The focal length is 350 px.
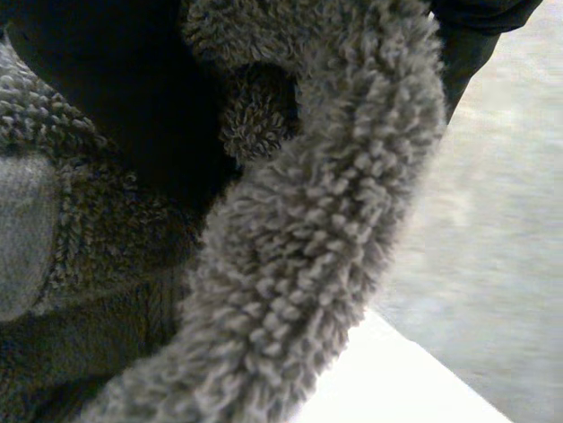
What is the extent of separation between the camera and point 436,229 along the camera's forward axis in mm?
573

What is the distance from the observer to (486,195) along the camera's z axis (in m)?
0.586

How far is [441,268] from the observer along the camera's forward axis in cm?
58.7

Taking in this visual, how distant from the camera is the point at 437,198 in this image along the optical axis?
56.5cm
